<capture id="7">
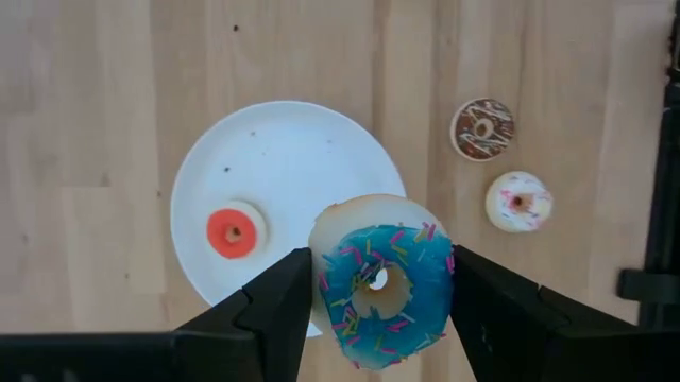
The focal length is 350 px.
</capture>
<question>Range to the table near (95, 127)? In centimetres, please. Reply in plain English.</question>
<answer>The table near (95, 127) appears at a camera distance of 29.4 cm.</answer>
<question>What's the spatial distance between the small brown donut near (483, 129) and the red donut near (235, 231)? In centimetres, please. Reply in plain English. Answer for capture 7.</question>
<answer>The Euclidean distance from the small brown donut near (483, 129) to the red donut near (235, 231) measures 21.3 cm.</answer>
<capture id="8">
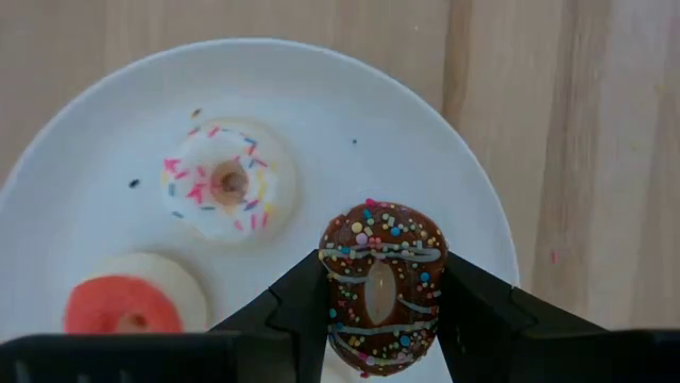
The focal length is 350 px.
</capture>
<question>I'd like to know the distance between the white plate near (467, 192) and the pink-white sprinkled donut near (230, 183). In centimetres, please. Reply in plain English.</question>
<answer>The segment joining the white plate near (467, 192) and the pink-white sprinkled donut near (230, 183) has a length of 8.8 cm.</answer>
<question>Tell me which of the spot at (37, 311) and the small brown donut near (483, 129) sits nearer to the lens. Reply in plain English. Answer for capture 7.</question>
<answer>Of the spot at (37, 311) and the small brown donut near (483, 129), nearest the camera position is the small brown donut near (483, 129).</answer>
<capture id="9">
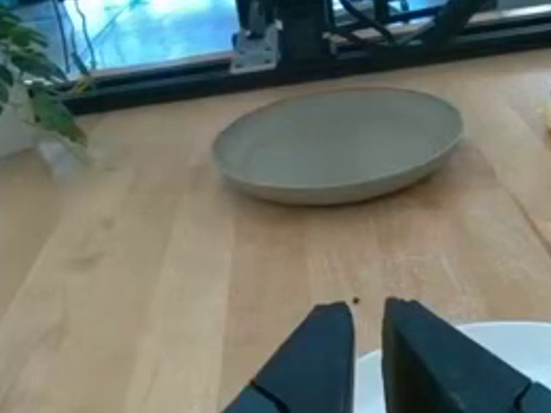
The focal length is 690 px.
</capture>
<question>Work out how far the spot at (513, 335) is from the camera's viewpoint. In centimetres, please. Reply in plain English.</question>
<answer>Relative to the camera, the spot at (513, 335) sits at a depth of 30.4 cm.</answer>
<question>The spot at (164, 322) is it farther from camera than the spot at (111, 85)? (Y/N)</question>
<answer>N</answer>
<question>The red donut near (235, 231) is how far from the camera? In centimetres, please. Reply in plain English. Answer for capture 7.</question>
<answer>The depth of the red donut near (235, 231) is 28.3 cm.</answer>
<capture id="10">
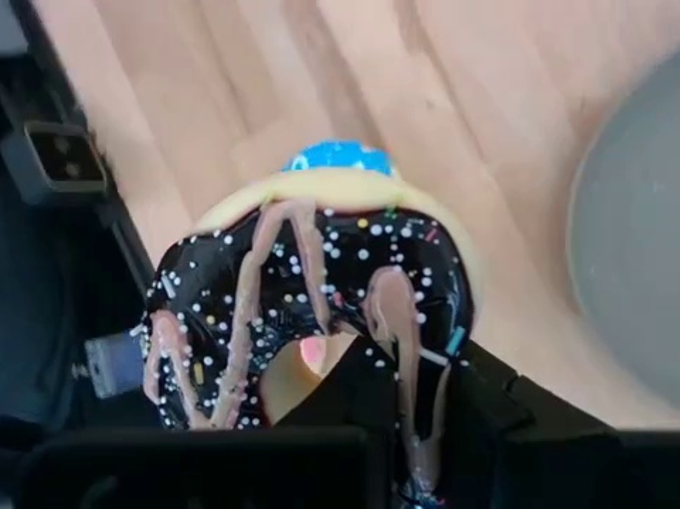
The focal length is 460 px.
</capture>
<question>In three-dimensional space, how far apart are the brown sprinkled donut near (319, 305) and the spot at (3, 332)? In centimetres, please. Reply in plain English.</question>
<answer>The distance of the brown sprinkled donut near (319, 305) from the spot at (3, 332) is about 56.6 cm.</answer>
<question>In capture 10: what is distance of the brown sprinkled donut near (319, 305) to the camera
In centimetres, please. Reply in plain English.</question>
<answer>Along the camera's viewing axis, the brown sprinkled donut near (319, 305) is 9.7 cm out.</answer>
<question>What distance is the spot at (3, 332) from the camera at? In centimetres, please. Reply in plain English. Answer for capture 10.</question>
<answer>The estimated depth of the spot at (3, 332) from the camera is 52.1 cm.</answer>
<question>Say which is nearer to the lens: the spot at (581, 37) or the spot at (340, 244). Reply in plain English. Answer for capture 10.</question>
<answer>Between the spot at (581, 37) and the spot at (340, 244), the one that comes first in depth is the spot at (340, 244).</answer>
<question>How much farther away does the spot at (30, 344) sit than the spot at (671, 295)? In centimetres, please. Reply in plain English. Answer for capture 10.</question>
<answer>Seen from the camera, the spot at (30, 344) lies further off than the spot at (671, 295) by about 31.9 cm.</answer>
